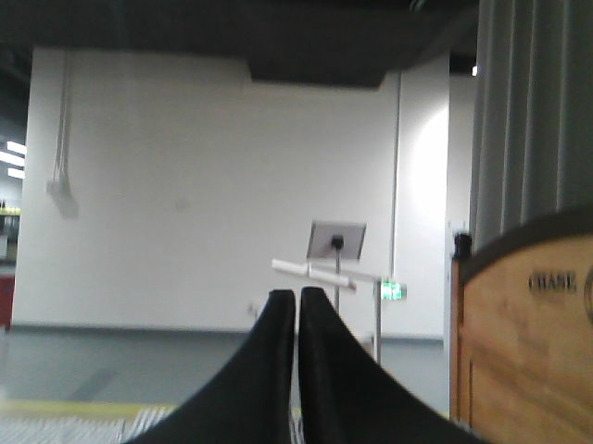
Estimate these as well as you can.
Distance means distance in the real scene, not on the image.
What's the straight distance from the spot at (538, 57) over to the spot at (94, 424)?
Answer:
168 cm
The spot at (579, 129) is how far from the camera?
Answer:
116 cm
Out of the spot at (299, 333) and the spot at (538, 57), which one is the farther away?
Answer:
the spot at (538, 57)
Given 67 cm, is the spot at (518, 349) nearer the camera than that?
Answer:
no
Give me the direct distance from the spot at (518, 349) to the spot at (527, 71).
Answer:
83 cm
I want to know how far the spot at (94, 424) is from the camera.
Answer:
138 cm
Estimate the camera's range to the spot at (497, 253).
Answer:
128 cm
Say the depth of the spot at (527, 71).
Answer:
142 cm
